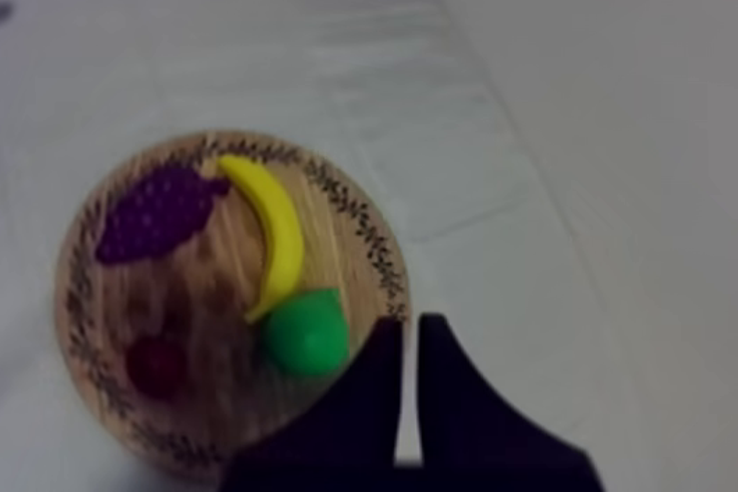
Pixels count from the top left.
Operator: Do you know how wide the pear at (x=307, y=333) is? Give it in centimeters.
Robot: I'd estimate 6.3 centimeters.
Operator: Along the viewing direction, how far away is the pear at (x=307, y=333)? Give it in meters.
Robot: Somewhere near 0.386 meters.
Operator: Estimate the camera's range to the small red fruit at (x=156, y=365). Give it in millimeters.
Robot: 344 millimeters from the camera.
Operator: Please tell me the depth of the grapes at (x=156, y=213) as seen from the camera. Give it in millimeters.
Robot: Depth: 372 millimeters.
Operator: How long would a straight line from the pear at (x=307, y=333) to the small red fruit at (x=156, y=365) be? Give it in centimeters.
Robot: The distance is about 11.6 centimeters.
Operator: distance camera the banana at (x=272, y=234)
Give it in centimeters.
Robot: 42.6 centimeters, roughly.
